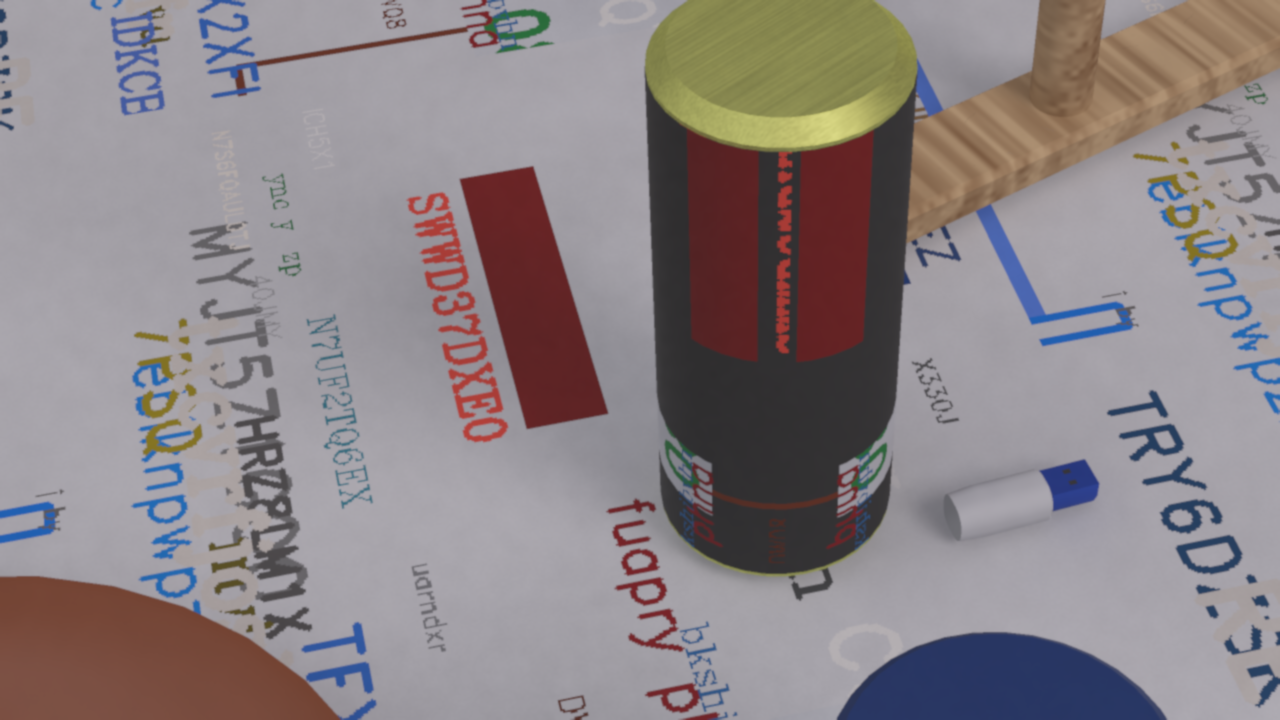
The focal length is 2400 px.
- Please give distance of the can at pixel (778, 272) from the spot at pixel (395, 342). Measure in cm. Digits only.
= 15.7
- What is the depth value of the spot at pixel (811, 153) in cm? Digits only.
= 44.9
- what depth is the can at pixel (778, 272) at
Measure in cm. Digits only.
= 47.1
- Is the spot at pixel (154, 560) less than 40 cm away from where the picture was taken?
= no
